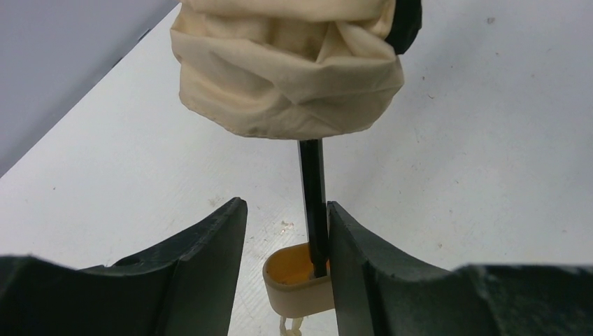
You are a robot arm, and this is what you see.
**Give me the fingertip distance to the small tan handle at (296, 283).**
3.7 cm

